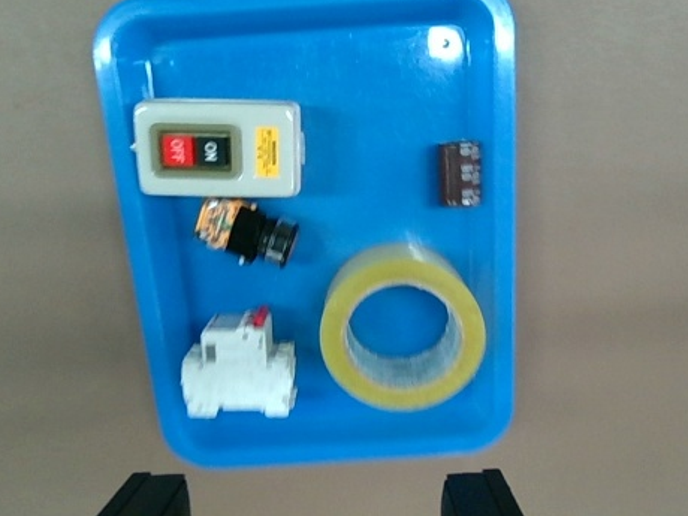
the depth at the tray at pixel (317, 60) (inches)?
About 15.6 in

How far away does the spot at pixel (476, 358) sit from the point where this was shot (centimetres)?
About 39.6 cm

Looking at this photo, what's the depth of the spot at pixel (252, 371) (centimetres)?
About 41.4 cm

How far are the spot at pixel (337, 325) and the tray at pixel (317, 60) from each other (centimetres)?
About 17.9 cm

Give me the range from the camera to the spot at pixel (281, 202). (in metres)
About 0.420 m

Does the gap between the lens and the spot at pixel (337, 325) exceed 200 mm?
Yes

